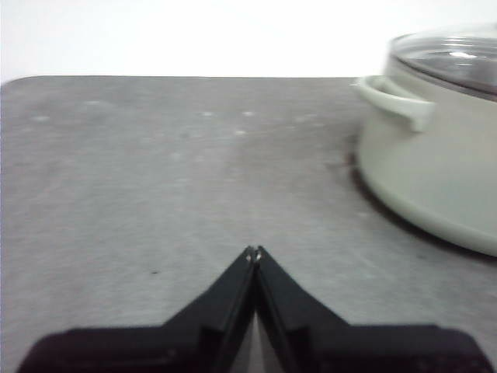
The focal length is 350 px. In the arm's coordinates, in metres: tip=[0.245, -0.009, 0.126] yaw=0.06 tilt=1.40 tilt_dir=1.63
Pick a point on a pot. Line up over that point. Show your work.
Pot: at (435, 171)
Going straight down, the gripper lands: below the image
Gap right in the image ≈ 0.142 m
Gap up in the image ≈ 0.155 m
Image right, in the arm's axes = (cos(yaw), sin(yaw)) = (cos(0.06), sin(0.06)) = (0.998, 0.060)
Image up, in the arm's axes = (-sin(yaw), cos(yaw)) = (-0.060, 0.998)
Move = gap right × image right + gap up × image up = 0.142 × (0.998, 0.060) + 0.155 × (-0.060, 0.998) = (0.132, 0.163) m
Goal = tip + move = (0.245, -0.009) + (0.132, 0.163) = (0.377, 0.154) m
Length of the move = √(0.132² + 0.163²) = 0.210 m
Lined up to begin with (within 0.02 m)? 0.210 ≥ 0.02, so no
